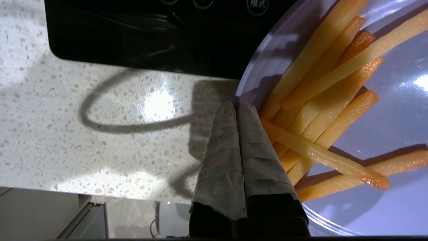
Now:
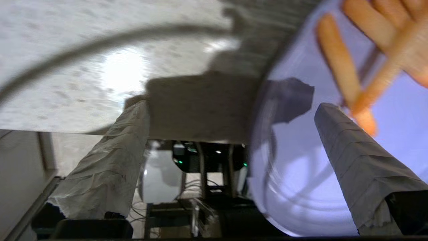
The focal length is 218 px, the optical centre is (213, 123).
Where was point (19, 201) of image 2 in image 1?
[54, 223]
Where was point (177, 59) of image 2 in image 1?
[74, 132]
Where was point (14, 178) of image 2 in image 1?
[52, 202]
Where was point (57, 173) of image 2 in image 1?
[90, 200]
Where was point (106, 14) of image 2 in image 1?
[20, 105]
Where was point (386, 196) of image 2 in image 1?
on the gripper
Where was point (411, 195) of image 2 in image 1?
on the gripper
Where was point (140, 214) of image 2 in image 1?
out of view
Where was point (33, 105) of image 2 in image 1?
out of view
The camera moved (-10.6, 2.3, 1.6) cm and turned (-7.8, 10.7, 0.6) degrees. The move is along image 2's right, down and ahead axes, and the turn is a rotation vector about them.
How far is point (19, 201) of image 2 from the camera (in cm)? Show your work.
Match in image 1: (54, 223)
Lens distortion: small
With the camera's turn undone = (54, 223) rotated by (7.8, -10.7, -0.6) degrees = (-6, 205)
Disparity in x = -6 - 19 = -25 px
Pixels from centre = -6 - 213 = -219 px
Depth = (focal length * move right - pixels from centre * move ahead) / disparity = (218 * (-10.6) - (-219) * 1.6) / (-25) = (-2310.8 - (-350.4)) / (-25) = -1960.4 / (-25) = 78.4 cm
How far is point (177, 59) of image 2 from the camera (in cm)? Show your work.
Match in image 1: (74, 132)
Lens distortion: small
With the camera's turn undone = (74, 132) rotated by (7.8, -10.7, -0.6) degrees = (7, 103)
Disparity in x = 7 - 177 = -170 px
Pixels from centre = 7 - 213 = -206 px
Depth = (focal length * move right - pixels from centre * move ahead) / disparity = (218 * (-10.6) - (-206) * 1.6) / (-170) = (-2310.8 - (-329.6)) / (-170) = -1981.2 / (-170) = 11.7 cm
